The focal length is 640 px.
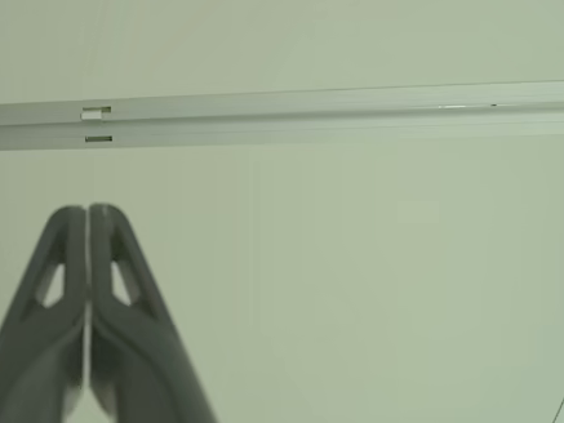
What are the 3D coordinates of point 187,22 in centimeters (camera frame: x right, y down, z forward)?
(-9.8, -20.8, 69.7)

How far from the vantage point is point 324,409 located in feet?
3.68

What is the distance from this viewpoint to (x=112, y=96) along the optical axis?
724 millimetres

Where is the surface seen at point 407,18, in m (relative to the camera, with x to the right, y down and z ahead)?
(0.132, -0.213, 0.769)

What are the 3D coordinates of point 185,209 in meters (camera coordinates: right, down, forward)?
(-0.122, -0.002, 0.846)

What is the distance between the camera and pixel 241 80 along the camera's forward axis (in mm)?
755

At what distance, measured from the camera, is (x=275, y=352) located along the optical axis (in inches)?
40.48

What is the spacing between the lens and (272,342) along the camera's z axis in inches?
39.91

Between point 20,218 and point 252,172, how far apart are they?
31.1cm

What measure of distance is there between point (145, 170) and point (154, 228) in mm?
89

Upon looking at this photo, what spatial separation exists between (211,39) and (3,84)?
0.799 feet

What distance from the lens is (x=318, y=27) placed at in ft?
2.44

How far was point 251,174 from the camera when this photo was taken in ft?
2.75

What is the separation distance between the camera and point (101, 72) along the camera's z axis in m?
0.70

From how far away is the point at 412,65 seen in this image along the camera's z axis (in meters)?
0.80

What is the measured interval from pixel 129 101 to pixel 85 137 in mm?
74
